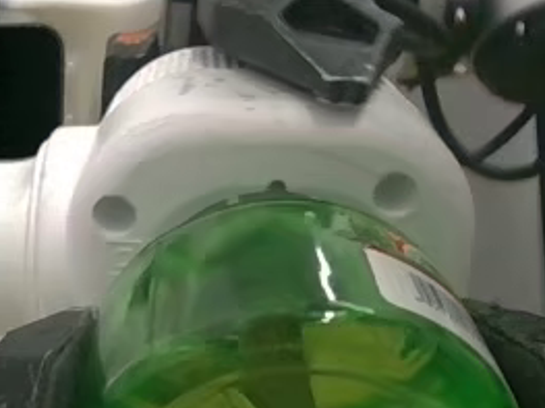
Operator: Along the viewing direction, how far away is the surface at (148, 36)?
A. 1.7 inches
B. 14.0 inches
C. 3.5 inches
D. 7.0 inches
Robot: D
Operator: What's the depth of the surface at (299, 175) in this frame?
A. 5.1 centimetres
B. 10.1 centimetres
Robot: B
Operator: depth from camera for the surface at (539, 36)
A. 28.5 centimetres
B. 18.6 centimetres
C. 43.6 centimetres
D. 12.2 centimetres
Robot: A
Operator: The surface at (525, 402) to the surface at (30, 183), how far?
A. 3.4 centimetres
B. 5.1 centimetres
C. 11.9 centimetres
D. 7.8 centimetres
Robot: D
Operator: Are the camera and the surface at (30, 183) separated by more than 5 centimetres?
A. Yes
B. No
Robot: A
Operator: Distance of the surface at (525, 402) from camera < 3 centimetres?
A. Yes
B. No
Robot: B
